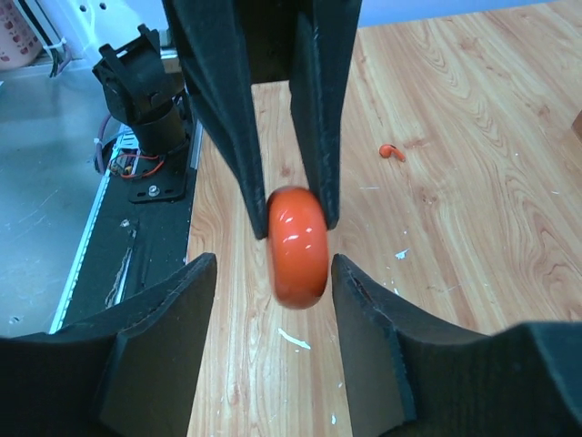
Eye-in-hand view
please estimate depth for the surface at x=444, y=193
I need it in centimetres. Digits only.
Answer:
40.0
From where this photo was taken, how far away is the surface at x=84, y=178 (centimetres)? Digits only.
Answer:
47.3
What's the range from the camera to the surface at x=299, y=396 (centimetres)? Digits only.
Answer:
29.0
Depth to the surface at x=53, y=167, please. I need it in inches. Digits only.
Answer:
19.5
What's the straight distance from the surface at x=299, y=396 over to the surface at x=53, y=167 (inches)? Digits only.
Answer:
17.9
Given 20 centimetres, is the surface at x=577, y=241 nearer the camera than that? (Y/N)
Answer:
N
